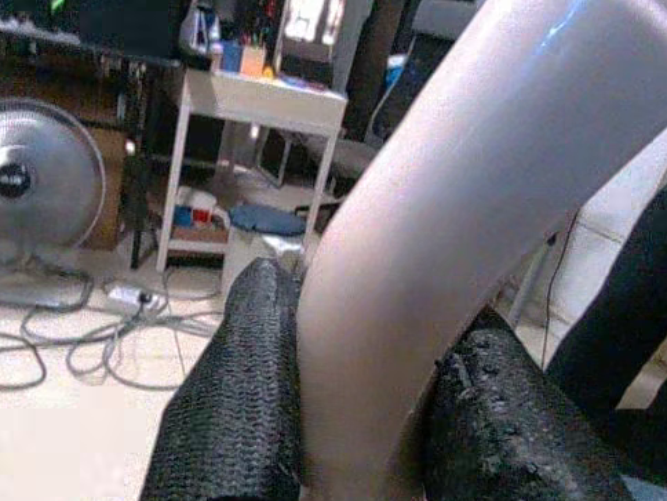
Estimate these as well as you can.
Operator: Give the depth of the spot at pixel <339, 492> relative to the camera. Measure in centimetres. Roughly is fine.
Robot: 7 cm
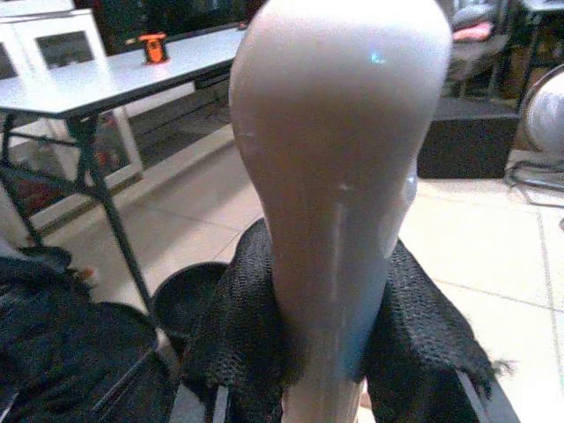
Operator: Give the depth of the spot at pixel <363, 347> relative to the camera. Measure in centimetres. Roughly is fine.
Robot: 7 cm
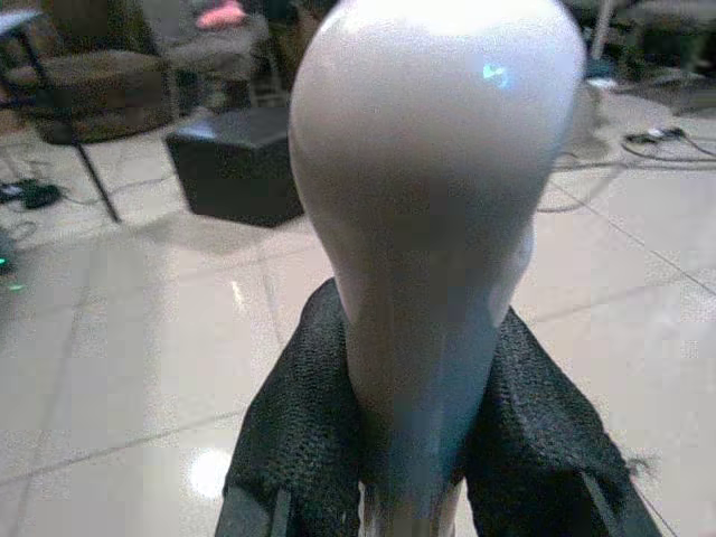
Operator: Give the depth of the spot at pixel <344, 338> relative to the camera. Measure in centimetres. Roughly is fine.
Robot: 7 cm
